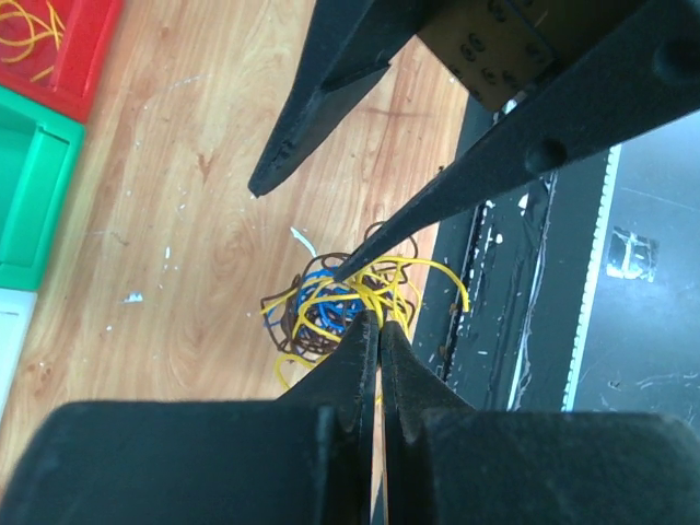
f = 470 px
From the viewpoint of this photo, the surface at (136, 184) is 0.378 m away.
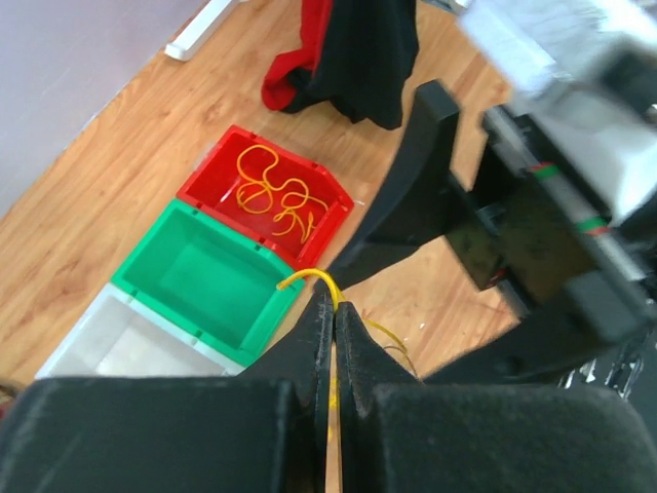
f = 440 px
From the viewpoint of this photo, the surface at (358, 79) is 0.459 m away.
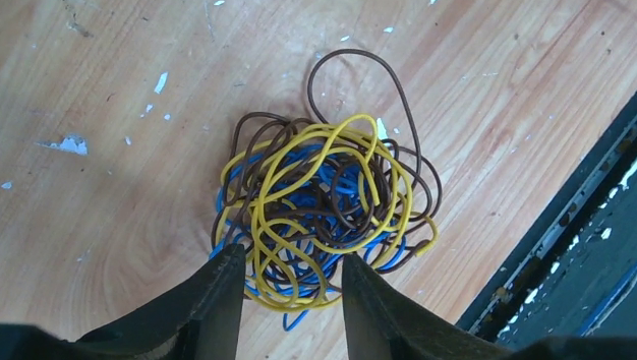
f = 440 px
From the viewpoint of this photo, the surface at (136, 226) is 0.182 m away.
